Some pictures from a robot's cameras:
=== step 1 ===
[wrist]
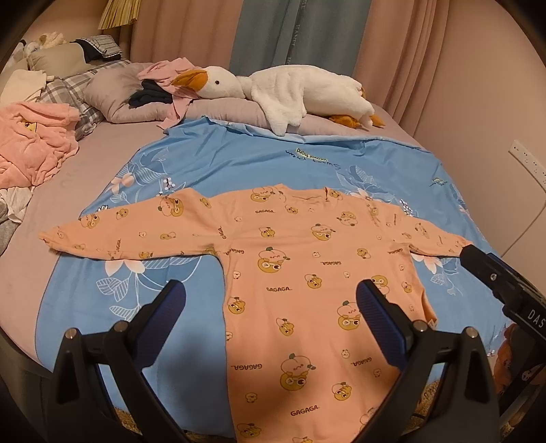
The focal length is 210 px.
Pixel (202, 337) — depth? Somewhere near 0.209 m.
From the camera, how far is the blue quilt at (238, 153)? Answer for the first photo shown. 0.512 m.
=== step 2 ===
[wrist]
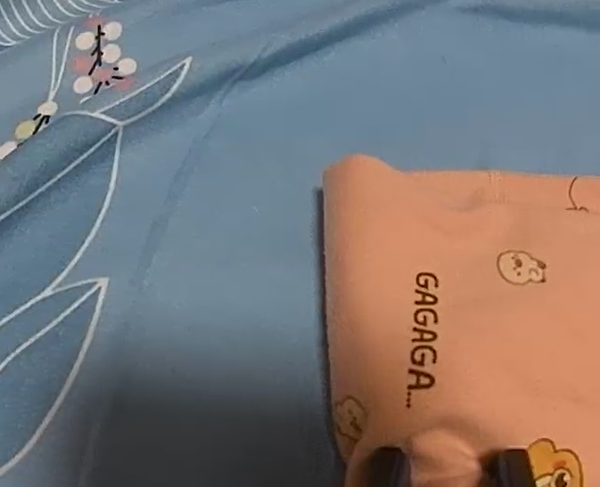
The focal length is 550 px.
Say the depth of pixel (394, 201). 0.144 m, roughly.
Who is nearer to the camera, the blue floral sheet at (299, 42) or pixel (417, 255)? That would be pixel (417, 255).
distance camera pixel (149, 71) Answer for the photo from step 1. Looks like 0.558 m.
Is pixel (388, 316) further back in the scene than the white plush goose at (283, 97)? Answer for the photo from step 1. Nope
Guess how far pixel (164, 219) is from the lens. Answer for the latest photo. It's about 0.156 m away.
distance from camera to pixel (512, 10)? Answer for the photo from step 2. Around 0.227 m.
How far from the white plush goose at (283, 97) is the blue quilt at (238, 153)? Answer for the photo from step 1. It's about 0.305 m.
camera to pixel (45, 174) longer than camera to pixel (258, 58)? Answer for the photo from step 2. Nope
